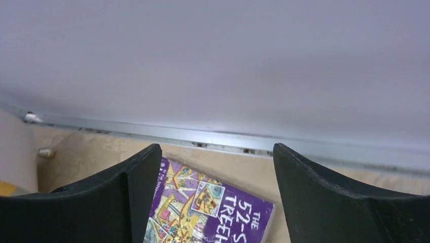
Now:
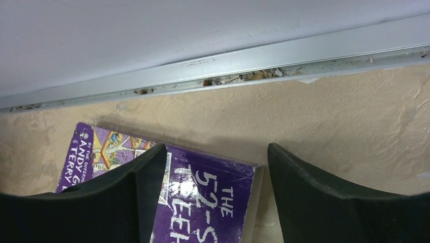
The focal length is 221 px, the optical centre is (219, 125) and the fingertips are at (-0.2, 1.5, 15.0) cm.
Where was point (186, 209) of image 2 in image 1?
[229, 222]
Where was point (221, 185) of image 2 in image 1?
[253, 210]
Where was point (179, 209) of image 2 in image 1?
[224, 221]
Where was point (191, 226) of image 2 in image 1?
[231, 232]
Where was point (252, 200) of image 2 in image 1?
[269, 222]
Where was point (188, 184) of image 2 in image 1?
[233, 207]
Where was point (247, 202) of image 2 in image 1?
[267, 222]
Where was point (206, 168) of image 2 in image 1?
[245, 200]
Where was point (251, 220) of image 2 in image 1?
[266, 235]
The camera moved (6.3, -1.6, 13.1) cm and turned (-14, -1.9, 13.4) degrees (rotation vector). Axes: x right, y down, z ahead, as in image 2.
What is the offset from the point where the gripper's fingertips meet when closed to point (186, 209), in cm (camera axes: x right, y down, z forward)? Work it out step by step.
In image 1: (229, 222)
Lens distortion: small
Without the rotation = (229, 222) rotated by (14, 1.9, -13.4) degrees = (250, 158)
Shift in x = 250 - 186 = 64 px
Pixels from centre = 250 - 219 = 31 px
Depth = (focal length * move right - pixels from centre * move ahead) / shift = (221 * 6.3 - 31 * 13.1) / 64 = (1392.3 - 406.1) / 64 = 986.2 / 64 = 15.4 cm
Right of the camera = (x - centre x) * depth / focal length = (186 - 219) * 15.4 / 221 = -2.3 cm
Down from the camera = (y - centre y) * depth / focal length = (209 - 125) * 15.4 / 221 = 5.9 cm
Offset = (right, down, depth) - fingertips = (-2.3, 5.9, 15.4) - (-0.2, 1.5, 15.0) = (-2.1, 4.4, 0.4) cm
Between the fingers? no
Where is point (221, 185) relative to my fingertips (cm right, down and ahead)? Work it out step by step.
In image 1: (253, 210)
Lens distortion: small
Without the rotation = (253, 210) rotated by (14, 1.9, -13.4) degrees = (270, 143)
Shift in x = 270 - 221 = 49 px
Pixels from centre = 270 - 219 = 51 px
Depth = (focal length * move right - pixels from centre * move ahead) / shift = (221 * 6.3 - 51 * 13.1) / 49 = (1392.3 - 668.1) / 49 = 724.2 / 49 = 14.8 cm
Right of the camera = (x - centre x) * depth / focal length = (221 - 219) * 14.8 / 221 = 0.1 cm
Down from the camera = (y - centre y) * depth / focal length = (185 - 125) * 14.8 / 221 = 4.0 cm
Offset = (right, down, depth) - fingertips = (0.1, 4.0, 14.8) - (-0.2, 1.5, 15.0) = (0.3, 2.5, -0.2) cm
Between the fingers? maybe
